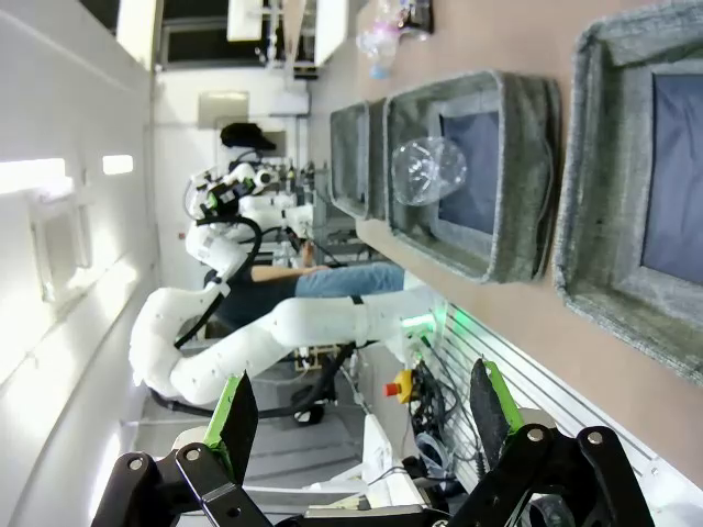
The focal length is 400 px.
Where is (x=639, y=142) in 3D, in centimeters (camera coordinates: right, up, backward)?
(23.8, 10.6, -25.2)

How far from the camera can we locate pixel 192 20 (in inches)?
195.39

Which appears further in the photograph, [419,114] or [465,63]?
[419,114]

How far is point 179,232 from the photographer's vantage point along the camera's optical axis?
5.529 meters

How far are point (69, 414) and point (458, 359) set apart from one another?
2.778 m

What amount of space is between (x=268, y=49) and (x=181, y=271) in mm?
3411

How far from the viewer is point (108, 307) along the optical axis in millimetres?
3333

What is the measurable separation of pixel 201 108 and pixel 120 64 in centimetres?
167.4

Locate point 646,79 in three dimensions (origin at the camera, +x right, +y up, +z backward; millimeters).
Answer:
(239, 155, -228)

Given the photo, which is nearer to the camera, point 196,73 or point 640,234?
point 640,234

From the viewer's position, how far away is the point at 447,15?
1.701 ft

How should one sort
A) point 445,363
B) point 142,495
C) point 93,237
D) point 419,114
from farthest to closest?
point 93,237
point 445,363
point 419,114
point 142,495

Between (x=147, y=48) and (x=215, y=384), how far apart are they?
5.872 metres

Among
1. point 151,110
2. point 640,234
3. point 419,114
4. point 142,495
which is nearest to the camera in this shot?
point 142,495

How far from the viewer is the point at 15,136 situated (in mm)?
1791

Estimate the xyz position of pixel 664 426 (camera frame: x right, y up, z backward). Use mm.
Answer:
(267, -130, -243)

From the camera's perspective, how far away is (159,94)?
200.63 inches

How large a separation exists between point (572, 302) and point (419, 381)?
0.792 metres

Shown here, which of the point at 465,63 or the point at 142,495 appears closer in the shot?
the point at 142,495

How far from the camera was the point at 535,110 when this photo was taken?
13.28 inches

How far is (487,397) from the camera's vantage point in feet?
0.395

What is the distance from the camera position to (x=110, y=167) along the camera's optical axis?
11.842ft

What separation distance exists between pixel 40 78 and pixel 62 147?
2.114 ft
